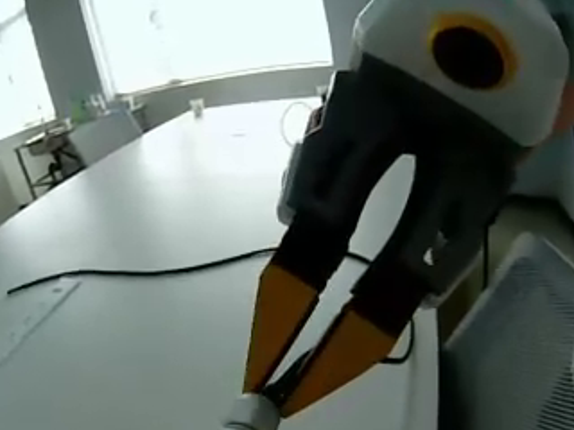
Query: What is the distance between the camera and pixel (x=106, y=88) (m)? Digits only.
Result: 2.64
Query: Compute the depth of pixel (x=90, y=420) in camera coordinates. In m, please. Digits only.
Result: 0.33
Query: Roughly how much farther back than pixel (x=361, y=380) is pixel (x=20, y=180) (m)? Digits only.
Result: 2.68
